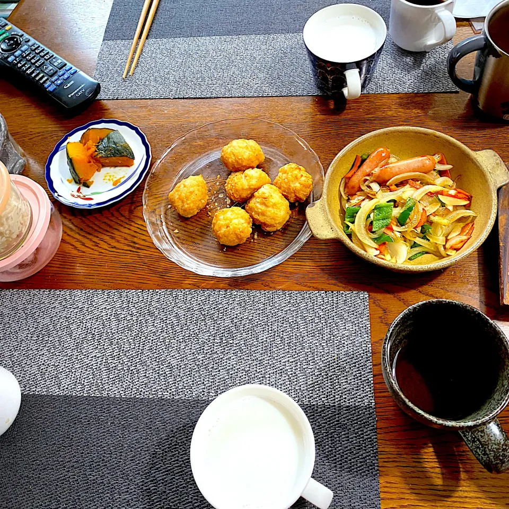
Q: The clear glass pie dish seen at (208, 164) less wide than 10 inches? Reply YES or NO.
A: YES
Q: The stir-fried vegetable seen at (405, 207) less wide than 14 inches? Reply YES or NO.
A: YES
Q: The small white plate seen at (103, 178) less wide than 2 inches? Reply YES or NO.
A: NO
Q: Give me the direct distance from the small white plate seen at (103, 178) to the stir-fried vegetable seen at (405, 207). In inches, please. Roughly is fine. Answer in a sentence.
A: The straight-line distance between the small white plate seen at (103, 178) and the stir-fried vegetable seen at (405, 207) is 14 inches.
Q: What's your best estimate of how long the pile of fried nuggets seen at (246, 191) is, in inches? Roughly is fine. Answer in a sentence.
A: The overall length of the pile of fried nuggets seen at (246, 191) works out to 6 inches.
